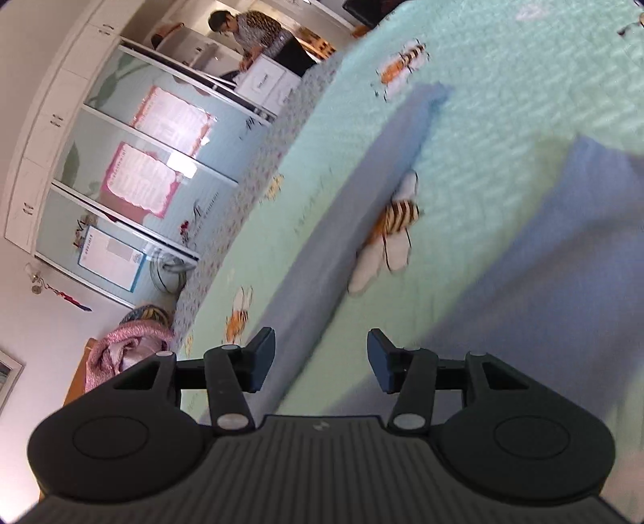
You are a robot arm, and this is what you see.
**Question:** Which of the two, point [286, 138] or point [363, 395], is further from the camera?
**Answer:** point [286, 138]

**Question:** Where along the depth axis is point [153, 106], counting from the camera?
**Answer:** ~177.1 cm

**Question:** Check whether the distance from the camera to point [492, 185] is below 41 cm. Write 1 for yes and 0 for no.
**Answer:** 1

